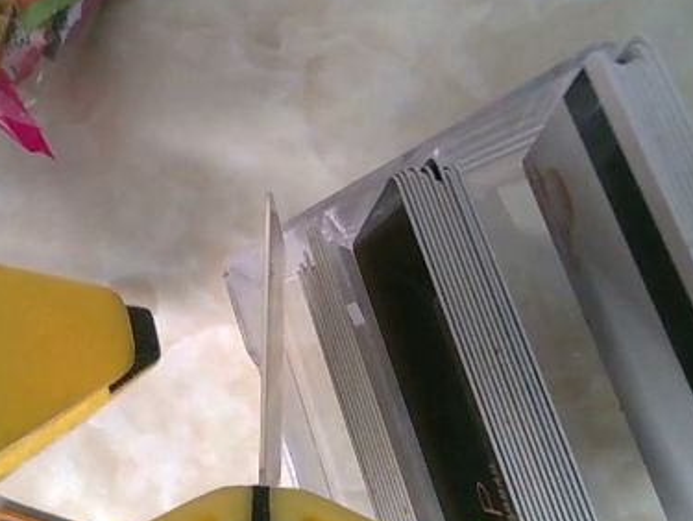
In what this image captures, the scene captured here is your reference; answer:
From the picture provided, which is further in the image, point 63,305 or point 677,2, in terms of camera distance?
point 677,2

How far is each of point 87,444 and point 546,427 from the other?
0.19 metres

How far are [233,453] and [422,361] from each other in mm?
104

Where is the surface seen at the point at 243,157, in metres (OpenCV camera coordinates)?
(-0.034, -0.033, 0.234)

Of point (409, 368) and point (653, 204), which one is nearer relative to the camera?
point (653, 204)

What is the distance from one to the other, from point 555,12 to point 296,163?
0.08 meters

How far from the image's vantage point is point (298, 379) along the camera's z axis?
0.22 metres

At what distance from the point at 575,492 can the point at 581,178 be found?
0.05 meters

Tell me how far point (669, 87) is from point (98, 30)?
0.719 ft

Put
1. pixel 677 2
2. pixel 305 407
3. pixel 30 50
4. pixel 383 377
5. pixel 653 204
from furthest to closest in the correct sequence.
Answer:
pixel 30 50
pixel 305 407
pixel 677 2
pixel 383 377
pixel 653 204

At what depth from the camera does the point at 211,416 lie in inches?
9.28

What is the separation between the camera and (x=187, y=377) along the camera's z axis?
24.1 cm

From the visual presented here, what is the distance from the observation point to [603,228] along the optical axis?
0.13 meters

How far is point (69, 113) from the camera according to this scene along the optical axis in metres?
0.27

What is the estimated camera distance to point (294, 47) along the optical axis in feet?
0.74

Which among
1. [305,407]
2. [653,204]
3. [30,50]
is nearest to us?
[653,204]

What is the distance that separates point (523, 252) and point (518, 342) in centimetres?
6.6

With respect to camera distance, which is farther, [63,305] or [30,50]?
[30,50]

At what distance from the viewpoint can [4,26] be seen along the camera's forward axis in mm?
243

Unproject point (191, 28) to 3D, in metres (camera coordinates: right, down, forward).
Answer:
(-0.053, -0.080, 0.245)

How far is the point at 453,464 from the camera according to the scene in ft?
0.48

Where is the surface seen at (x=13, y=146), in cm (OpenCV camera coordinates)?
(-13.7, -4.7, 28.6)

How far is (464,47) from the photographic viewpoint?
202 millimetres
